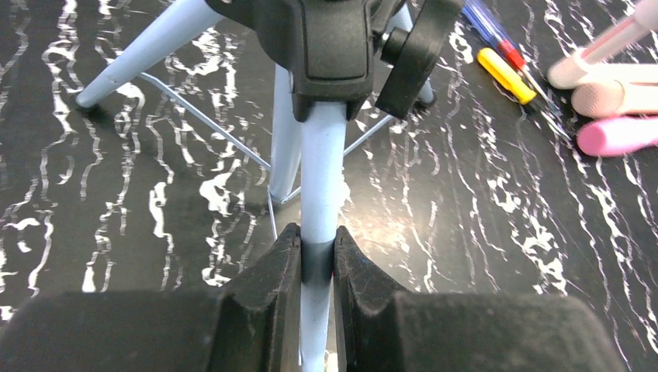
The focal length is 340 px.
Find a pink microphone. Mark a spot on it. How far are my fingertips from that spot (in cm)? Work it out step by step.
Where the fingertips would meet: pixel (317, 229), depth: about 14.9 cm
Pink microphone: pixel (611, 137), depth: about 37.2 cm
Ahead = object depth - fingertip depth = 37.2 - 14.9 = 22.3 cm
Right of the fingertips: about 32.6 cm
Down from the fingertips: about -7.6 cm
Total distance = sqrt(ahead^2 + right^2 + down^2) = sqrt(22.3^2 + 32.6^2 + (-7.6)^2) = 40.2 cm
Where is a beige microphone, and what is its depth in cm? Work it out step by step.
Pixel: (608, 98)
Edge pixels: (613, 80), (616, 115)
Apparent size = sqrt((616 - 613)^2 + (115 - 80)^2) = 35 px
Actual size: about 4.1 cm
Distance = focal length * actual size / apparent size = 340 * 4.1 / 35 = 39.8 cm
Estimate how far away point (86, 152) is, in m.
0.31
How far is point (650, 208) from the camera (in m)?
0.41
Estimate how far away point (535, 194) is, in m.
0.38
